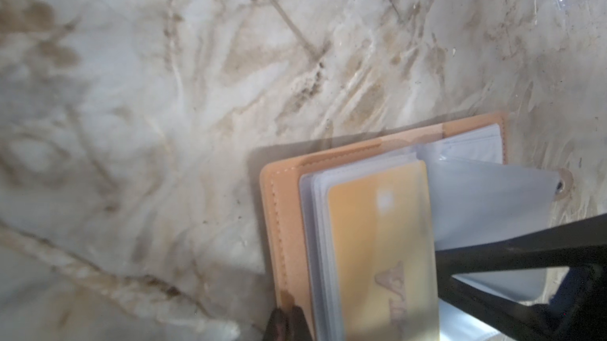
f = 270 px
left or right from the fingertips to the gold card located at x=380, y=213 - Right
the gold card located at x=380, y=213 depth along approach from the gripper tips - 17 mm
wrist frame vert delta from the gripper axis to the gold card located at x=380, y=213 - Up: 32 mm
